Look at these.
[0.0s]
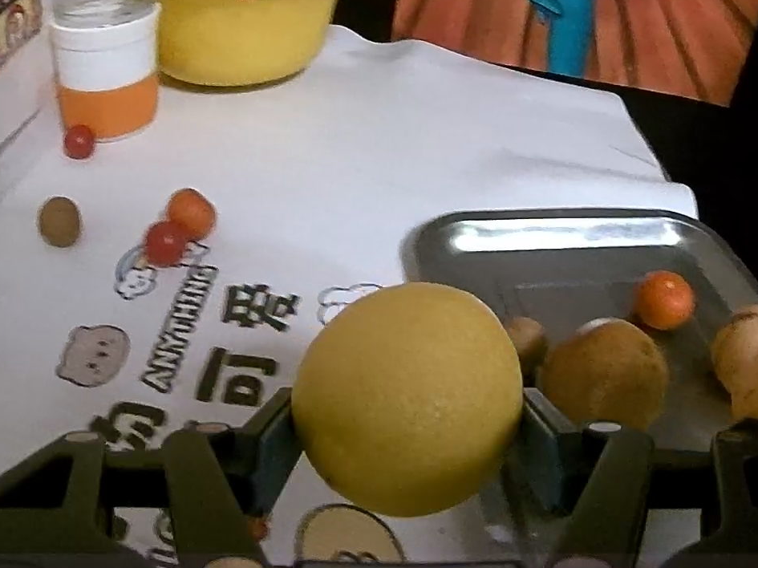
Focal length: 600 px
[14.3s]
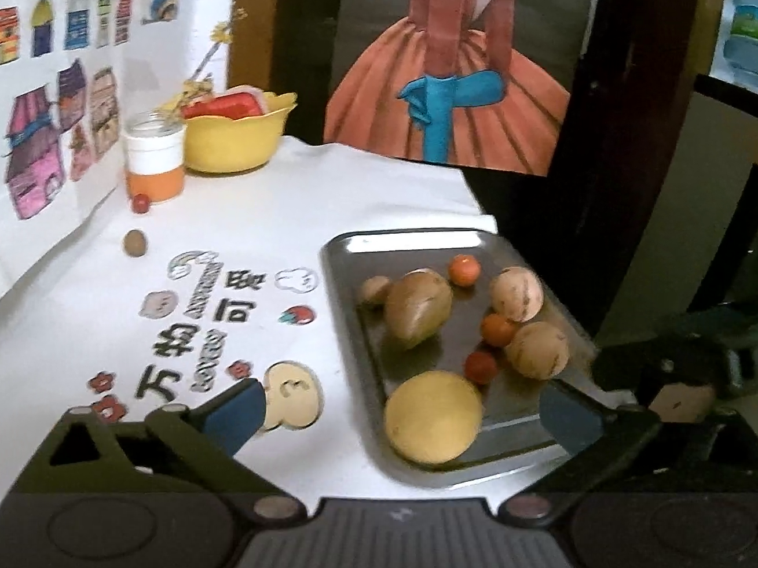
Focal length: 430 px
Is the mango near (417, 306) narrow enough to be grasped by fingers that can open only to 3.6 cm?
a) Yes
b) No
b
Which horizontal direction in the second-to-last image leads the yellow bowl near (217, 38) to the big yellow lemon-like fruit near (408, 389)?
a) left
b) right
b
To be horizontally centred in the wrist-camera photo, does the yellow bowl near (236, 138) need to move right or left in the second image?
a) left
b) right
b
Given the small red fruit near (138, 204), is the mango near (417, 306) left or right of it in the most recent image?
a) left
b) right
b
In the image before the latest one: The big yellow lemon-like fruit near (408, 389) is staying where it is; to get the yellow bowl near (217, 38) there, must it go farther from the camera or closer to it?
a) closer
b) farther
a
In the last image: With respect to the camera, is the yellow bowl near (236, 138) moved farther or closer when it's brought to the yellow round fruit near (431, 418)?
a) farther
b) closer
b
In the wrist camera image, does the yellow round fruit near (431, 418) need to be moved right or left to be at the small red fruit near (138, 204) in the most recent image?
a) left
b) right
a
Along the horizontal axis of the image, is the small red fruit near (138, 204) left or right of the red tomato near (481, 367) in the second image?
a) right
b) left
b
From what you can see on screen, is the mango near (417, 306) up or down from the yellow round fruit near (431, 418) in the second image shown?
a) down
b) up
b
